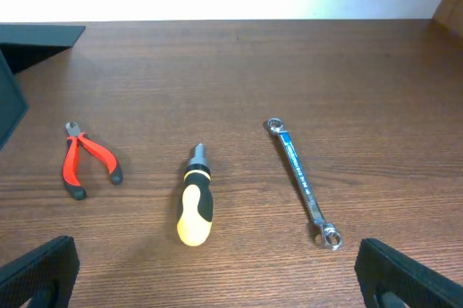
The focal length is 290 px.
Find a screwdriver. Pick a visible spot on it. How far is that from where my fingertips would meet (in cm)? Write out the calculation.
Where the fingertips would meet: at (215, 252), depth ≈ 9.5 cm
Screwdriver: at (196, 202), depth ≈ 23.5 cm
Forward = object depth - fingertip depth = 23.5 - 9.5 = 14.0 cm
Right of the fingertips ≈ -1.6 cm
Down from the fingertips ≈ 1.0 cm
Total distance = √(forward² + right² + down²) = √(14.0² + (-1.6)² + 1.0²) = 14.1 cm
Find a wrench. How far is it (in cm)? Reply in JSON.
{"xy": [329, 232], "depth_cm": 24.5}
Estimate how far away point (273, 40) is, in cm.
51.8
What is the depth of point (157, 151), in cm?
31.5
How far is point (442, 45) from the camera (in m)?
0.533
